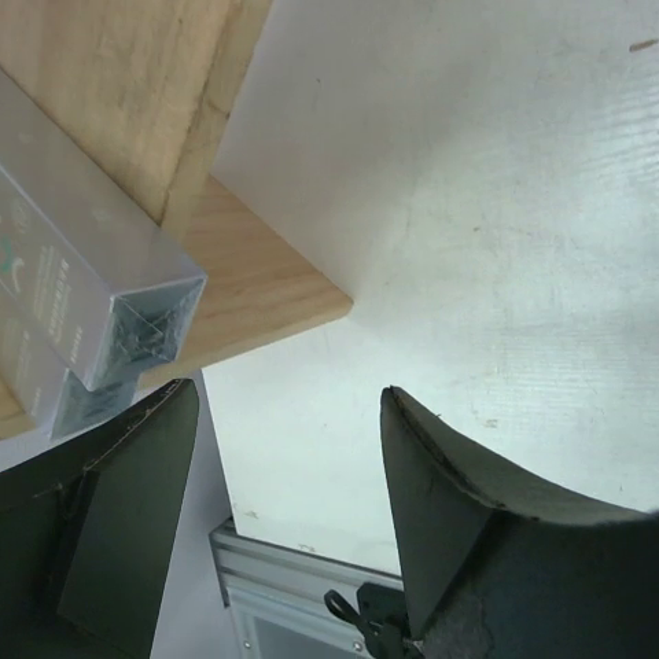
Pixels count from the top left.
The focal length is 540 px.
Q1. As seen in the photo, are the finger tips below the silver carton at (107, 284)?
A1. Yes

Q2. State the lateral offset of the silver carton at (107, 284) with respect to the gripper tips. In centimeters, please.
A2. Left 5.6 centimeters

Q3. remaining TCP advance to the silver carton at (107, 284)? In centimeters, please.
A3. 3.4 centimeters

